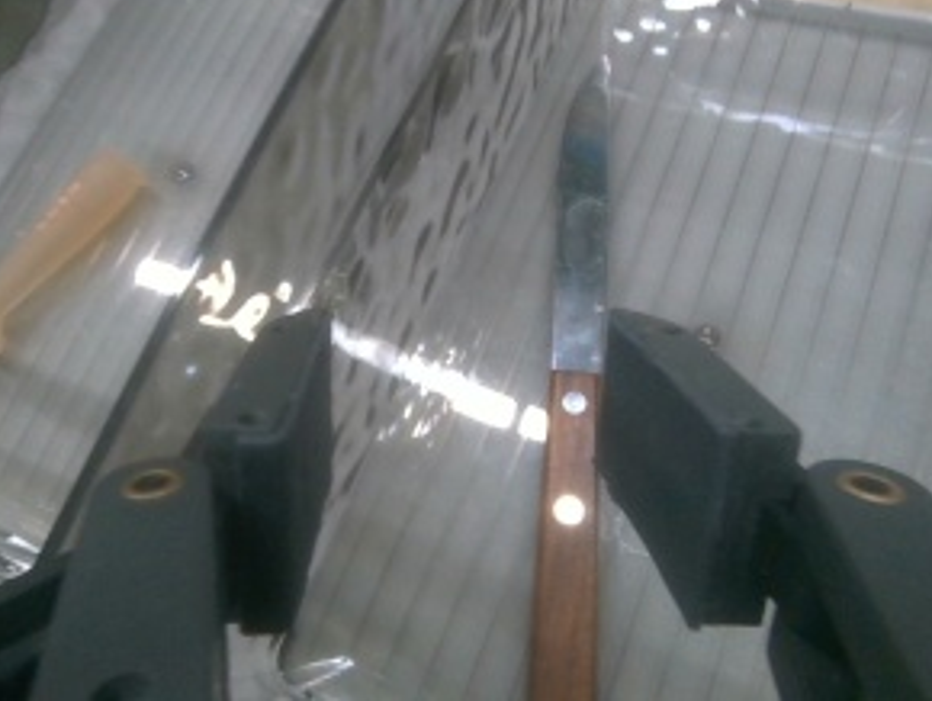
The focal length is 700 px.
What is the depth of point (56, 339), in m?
0.23
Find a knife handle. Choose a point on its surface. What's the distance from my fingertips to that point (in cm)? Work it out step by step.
Where the fingertips would meet: pixel (459, 356), depth ≈ 11.2 cm
Knife handle: pixel (564, 647), depth ≈ 16.5 cm
Forward = object depth − fingertip depth = 16.5 − 11.2 = 5.3 cm
Right of the fingertips ≈ 2.9 cm
Down from the fingertips ≈ 7.2 cm
Total distance = √(forward² + right² + down²) = √(5.3² + 2.9² + 7.2²) = 9.4 cm
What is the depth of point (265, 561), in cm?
7.5
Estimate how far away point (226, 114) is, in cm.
25.6
